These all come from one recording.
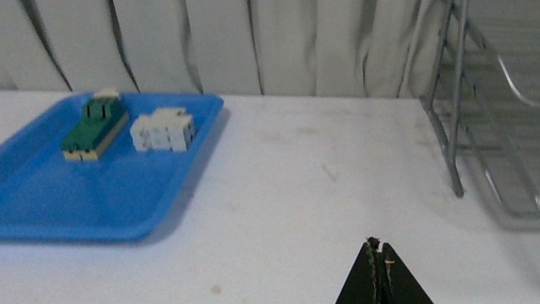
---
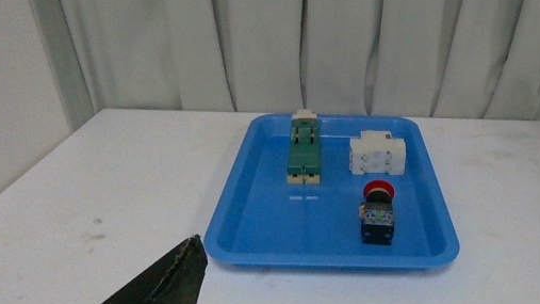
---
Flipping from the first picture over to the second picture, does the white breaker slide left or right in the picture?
Right
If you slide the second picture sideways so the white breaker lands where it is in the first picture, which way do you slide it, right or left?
Left
